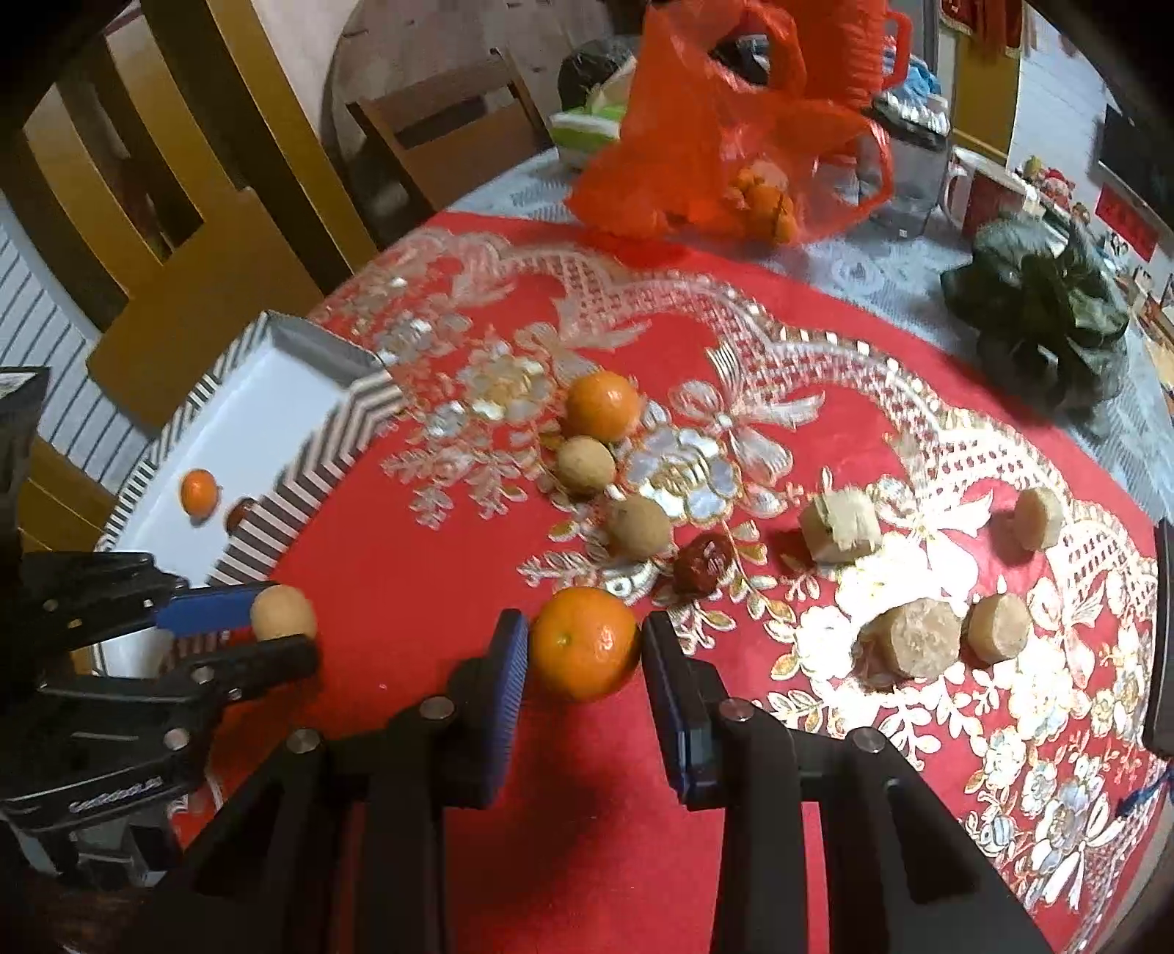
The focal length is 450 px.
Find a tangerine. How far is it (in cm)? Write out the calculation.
Position in the image: (585, 643)
Endpoints: (556, 691), (613, 596)
Apparent span = √((613 − 556)² + (691 − 596)²) = 111 px
Actual span ≈ 3.0 cm
Depth = focal length × actual span / apparent span = 450 × 3.0 / 111 = 12.2 cm
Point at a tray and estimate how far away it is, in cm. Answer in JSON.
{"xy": [266, 405], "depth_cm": 28.9}
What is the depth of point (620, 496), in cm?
19.5
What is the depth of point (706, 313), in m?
0.238
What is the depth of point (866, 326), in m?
0.215
